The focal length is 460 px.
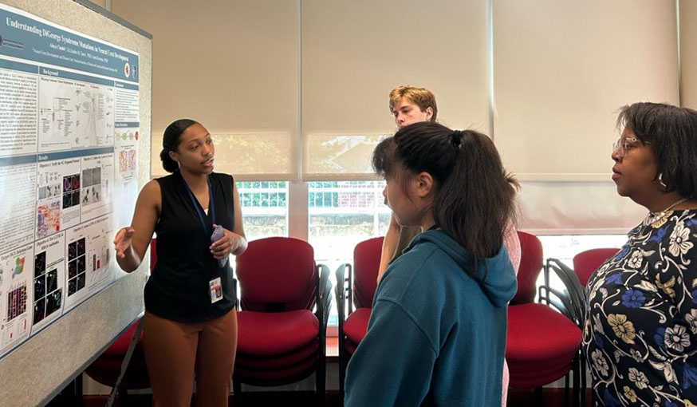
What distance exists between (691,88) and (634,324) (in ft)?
8.61

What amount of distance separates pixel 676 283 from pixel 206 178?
1.69 meters

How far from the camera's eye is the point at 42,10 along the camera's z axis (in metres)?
1.28

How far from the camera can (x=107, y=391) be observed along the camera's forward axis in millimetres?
2922

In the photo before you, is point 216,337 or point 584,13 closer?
point 216,337

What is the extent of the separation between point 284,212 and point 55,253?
6.06ft

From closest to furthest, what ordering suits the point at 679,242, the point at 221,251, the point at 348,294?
the point at 679,242 < the point at 221,251 < the point at 348,294

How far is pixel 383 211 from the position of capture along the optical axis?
3.16 m

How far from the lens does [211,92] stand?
9.78 feet

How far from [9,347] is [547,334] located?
90.6 inches

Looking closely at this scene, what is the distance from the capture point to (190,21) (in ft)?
9.77

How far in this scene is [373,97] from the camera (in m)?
3.02

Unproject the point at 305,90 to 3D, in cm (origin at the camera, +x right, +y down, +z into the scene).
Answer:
(-28, -74, 301)

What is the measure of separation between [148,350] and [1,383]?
2.40ft

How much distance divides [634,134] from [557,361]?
1.49 meters

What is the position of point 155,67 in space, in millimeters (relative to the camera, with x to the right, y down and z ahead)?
(-1241, -876, 2963)

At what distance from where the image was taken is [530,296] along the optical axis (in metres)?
2.85

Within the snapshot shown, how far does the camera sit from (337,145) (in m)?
3.03

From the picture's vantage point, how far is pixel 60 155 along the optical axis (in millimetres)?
1352

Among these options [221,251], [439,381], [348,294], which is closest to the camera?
[439,381]

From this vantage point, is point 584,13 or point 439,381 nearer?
point 439,381

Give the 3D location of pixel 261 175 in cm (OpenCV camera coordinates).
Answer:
(-56, -18, 300)

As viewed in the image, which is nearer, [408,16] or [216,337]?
[216,337]
